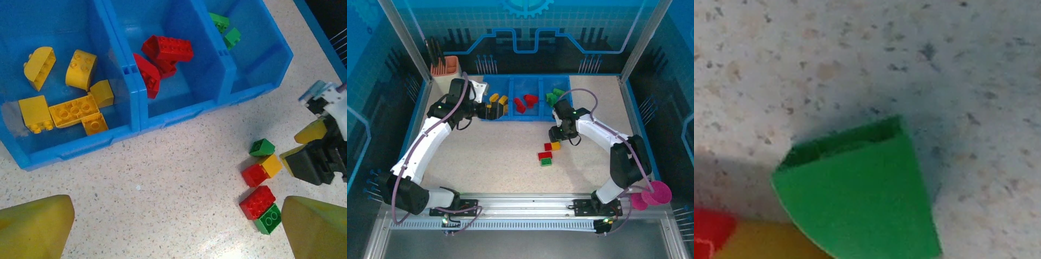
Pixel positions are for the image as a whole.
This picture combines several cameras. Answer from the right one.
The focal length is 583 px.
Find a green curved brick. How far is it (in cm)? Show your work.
Location: (857, 196)
Edge pixels: (798, 227), (928, 189)
Size in the image = sqrt((928 - 798)**2 + (227 - 189)**2) = 135 px
Actual size ~ 2.9 cm
Distance from the camera = focal length * actual size / size in the image = 583 * 2.9 / 135 = 12.5 cm
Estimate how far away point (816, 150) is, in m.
0.144
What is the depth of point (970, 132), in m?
0.153
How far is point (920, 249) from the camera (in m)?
0.127
